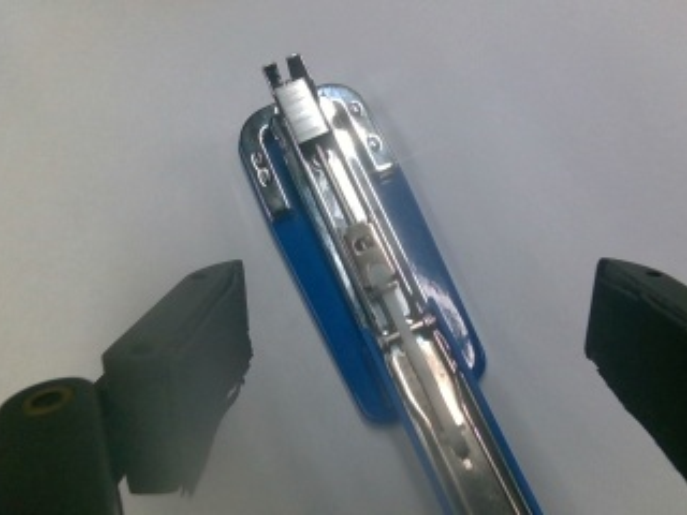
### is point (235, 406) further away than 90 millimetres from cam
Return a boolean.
true

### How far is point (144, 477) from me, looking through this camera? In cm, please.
approx. 7.1 centimetres

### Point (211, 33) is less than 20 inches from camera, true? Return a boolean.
true

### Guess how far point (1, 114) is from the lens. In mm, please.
approx. 221 millimetres

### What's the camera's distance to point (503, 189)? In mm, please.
approx. 187 millimetres

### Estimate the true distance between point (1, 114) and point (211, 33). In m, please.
approx. 0.102 metres

